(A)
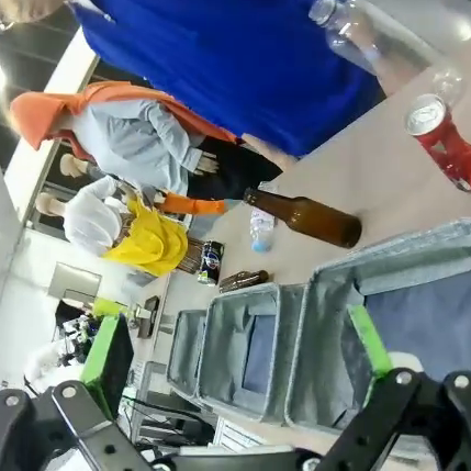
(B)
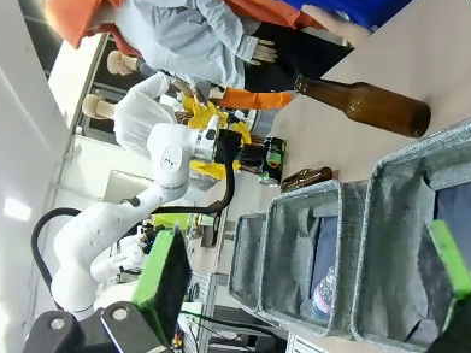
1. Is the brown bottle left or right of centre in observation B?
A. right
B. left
A. right
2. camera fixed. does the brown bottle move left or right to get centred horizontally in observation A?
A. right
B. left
B. left
